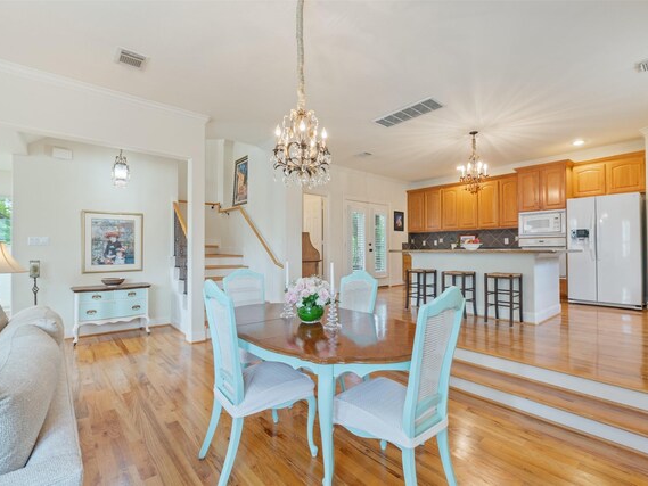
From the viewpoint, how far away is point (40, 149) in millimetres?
4346

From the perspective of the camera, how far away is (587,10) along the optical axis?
7.64ft

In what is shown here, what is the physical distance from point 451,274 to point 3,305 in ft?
24.3

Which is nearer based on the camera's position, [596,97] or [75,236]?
[596,97]

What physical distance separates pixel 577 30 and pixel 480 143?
113 inches

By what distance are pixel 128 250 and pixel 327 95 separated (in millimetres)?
3717

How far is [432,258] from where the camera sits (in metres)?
5.12

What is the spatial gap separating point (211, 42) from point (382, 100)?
76.6 inches

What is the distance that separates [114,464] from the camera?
6.13ft

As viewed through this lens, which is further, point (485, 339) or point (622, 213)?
point (622, 213)

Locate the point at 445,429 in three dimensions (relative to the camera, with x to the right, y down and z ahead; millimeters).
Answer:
(602, 919, 1581)

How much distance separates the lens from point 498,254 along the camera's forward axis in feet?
14.2

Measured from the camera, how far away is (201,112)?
13.5 feet

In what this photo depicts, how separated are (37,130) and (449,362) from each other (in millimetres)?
4144

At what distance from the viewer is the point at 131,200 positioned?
498cm

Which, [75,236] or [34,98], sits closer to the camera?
[34,98]

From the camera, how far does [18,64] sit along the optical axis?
3.05m

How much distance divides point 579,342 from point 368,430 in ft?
9.51

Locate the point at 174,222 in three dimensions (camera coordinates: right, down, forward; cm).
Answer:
(-236, -33, 518)

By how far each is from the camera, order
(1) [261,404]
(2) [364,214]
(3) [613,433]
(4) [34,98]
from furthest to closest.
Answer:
(2) [364,214] > (4) [34,98] > (3) [613,433] > (1) [261,404]

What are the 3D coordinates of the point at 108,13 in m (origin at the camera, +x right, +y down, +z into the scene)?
(-1.57, -1.68, 2.39)

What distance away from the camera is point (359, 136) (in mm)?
4980

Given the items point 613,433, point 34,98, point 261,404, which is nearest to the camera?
point 261,404
